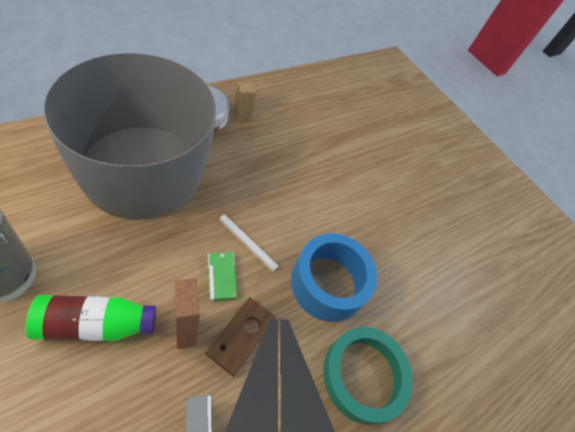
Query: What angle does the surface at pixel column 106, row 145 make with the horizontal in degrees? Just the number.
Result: 0
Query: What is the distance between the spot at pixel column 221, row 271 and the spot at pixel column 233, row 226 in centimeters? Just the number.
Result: 7.0
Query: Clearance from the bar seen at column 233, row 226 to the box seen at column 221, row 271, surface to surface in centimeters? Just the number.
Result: 2.3
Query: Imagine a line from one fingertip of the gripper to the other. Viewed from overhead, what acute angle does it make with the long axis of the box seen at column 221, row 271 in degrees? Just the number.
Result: 82
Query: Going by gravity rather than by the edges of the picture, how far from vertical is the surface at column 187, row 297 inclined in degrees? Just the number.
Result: 90
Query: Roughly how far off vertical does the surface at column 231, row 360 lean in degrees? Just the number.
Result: 90
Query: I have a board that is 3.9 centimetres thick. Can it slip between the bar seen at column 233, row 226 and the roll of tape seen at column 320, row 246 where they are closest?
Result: no
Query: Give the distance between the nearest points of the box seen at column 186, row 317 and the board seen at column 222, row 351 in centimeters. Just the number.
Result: 1.4
